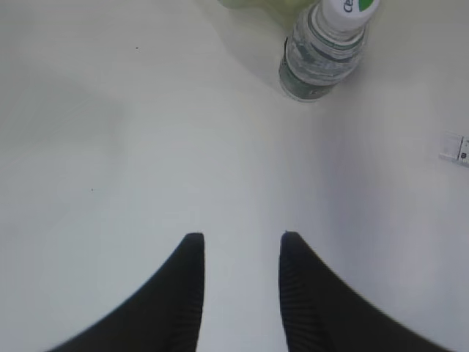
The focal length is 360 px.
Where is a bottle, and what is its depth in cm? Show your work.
Position in the image: (325, 45)
Edge pixels: (290, 34), (360, 57)
Span in the image = √((360 − 290)² + (57 − 34)²) = 74 px
True span ≈ 5.7 cm
Depth = focal length × true span / span in the image = 360 × 5.7 / 74 = 27.7 cm
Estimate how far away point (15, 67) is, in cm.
40.6
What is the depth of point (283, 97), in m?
0.39
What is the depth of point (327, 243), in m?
0.38
